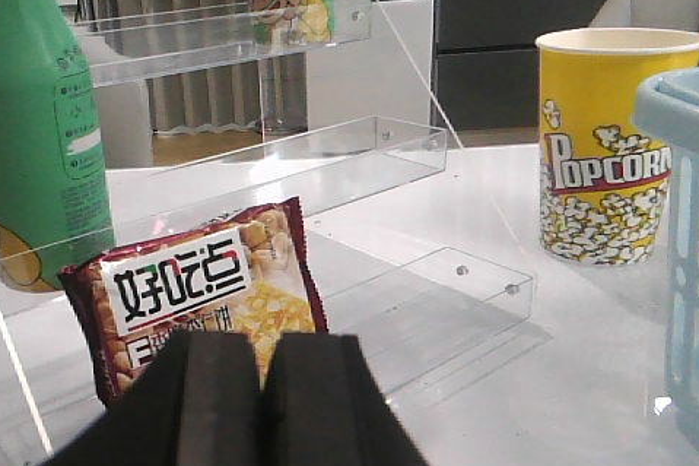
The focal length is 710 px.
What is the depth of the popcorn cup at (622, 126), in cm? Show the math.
Real size ≈ 19.5 cm
Edge pixels: (622, 28), (622, 263)
Apparent size = 263 - 28 = 235 px
Distance from the camera = focal length × real size / apparent size = 710 × 19.5 / 235 = 58.9 cm
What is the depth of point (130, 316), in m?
0.35
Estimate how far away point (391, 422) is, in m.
0.09
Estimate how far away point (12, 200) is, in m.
0.36
